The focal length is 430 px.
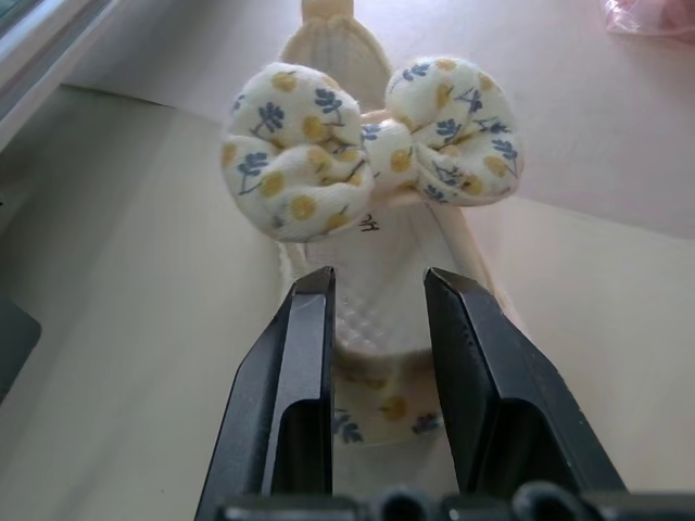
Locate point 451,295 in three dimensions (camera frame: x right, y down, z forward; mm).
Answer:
(21, 7, 85)

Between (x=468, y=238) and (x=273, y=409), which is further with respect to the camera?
(x=468, y=238)

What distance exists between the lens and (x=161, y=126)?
0.186m

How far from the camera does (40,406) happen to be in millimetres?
121

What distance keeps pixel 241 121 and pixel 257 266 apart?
0.230ft

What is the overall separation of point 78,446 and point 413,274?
0.103 metres

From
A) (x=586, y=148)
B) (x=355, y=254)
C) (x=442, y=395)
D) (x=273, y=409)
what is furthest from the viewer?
(x=586, y=148)

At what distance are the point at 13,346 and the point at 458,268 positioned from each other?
0.434 ft

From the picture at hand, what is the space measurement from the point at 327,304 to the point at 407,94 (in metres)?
0.047

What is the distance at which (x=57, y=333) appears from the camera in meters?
0.134

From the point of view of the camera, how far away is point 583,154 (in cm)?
18.0

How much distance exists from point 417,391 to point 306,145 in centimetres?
5.9

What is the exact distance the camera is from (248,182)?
0.262ft

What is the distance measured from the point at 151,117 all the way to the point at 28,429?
13.3cm

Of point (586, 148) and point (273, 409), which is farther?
point (586, 148)

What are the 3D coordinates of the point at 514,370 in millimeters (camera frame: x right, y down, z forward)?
(25, 16, 63)

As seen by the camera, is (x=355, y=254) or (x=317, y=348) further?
(x=355, y=254)

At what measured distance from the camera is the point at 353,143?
8.5cm

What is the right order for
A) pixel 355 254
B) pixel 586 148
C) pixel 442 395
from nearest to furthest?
pixel 442 395, pixel 355 254, pixel 586 148

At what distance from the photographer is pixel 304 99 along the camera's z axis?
0.082m

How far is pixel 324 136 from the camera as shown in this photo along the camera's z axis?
0.274ft

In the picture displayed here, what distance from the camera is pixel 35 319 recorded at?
0.446ft

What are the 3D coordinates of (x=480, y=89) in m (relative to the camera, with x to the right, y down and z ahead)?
(0.029, -0.038, 0.092)
